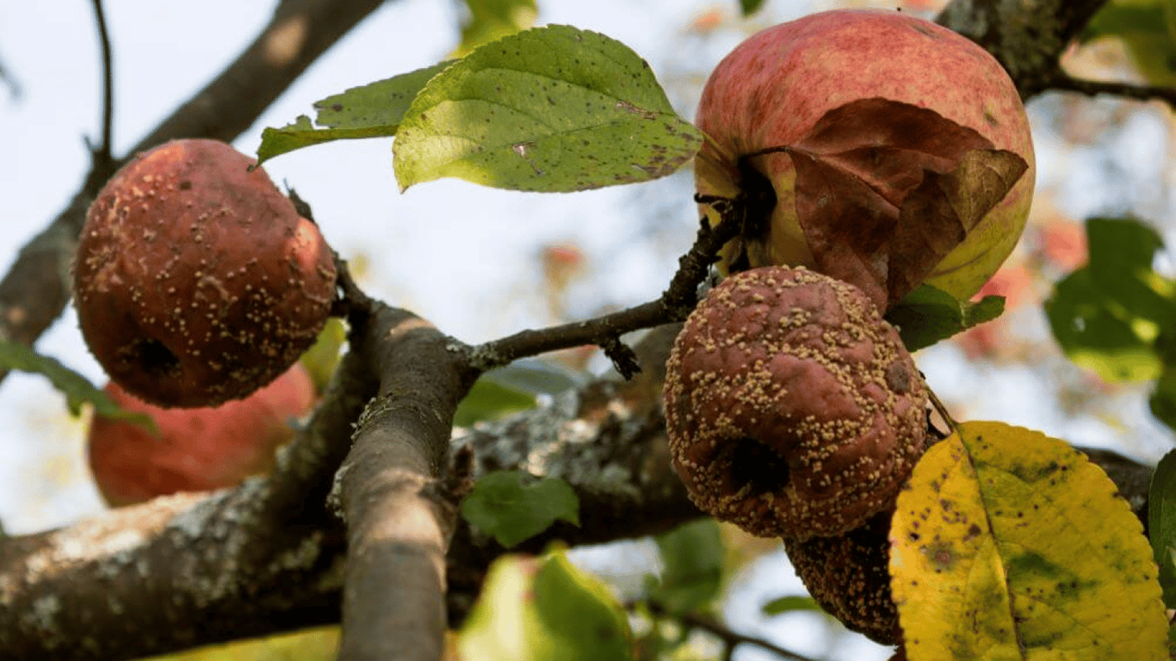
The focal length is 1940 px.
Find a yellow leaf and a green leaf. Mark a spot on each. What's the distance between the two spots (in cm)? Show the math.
Yellow leaf: at (1020, 554), depth ≈ 40.0 cm
Green leaf: at (543, 118), depth ≈ 41.4 cm
Gap across the image ≈ 13.5 cm
Depth gap = 41.4 - 40.0 = 1.4 cm
Distance = √(gap across the image² + depth gap²) = √(13.5² + 1.4²) = 13.6 cm
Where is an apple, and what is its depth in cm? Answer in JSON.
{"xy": [867, 153], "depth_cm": 42.7}
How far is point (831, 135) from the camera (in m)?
0.431
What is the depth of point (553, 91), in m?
0.419
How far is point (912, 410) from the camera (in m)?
0.397
